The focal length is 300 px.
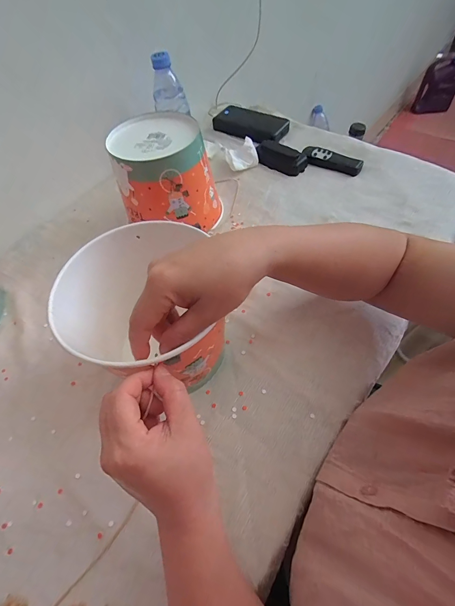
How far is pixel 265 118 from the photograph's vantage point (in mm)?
683

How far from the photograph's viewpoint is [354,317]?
39.3 cm

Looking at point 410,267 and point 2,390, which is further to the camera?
point 2,390

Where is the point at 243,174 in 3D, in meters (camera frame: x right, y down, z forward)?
(0.032, -0.240, 0.588)

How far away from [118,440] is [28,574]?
204 millimetres

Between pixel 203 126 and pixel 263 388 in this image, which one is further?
pixel 203 126

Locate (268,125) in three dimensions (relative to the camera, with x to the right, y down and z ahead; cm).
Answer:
(9.1, -38.3, 67.9)

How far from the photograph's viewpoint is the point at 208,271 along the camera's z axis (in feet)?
0.688

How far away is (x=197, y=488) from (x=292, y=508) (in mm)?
128

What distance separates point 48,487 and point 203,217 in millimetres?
398

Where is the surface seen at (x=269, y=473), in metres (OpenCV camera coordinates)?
(0.043, 0.174, 0.295)

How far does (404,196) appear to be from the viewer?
508 mm

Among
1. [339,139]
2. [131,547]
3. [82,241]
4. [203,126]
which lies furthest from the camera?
[203,126]

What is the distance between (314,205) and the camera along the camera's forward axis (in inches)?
20.59

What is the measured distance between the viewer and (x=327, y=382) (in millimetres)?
346

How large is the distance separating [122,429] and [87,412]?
0.592ft

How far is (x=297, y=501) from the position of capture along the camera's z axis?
281 mm

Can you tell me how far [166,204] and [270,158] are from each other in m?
0.264

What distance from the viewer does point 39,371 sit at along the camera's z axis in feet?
1.257

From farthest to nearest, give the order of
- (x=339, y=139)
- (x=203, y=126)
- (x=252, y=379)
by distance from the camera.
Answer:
(x=203, y=126) > (x=339, y=139) > (x=252, y=379)

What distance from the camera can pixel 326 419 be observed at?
1.058 ft

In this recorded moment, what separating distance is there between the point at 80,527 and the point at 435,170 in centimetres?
73.8

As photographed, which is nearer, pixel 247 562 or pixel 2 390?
pixel 247 562
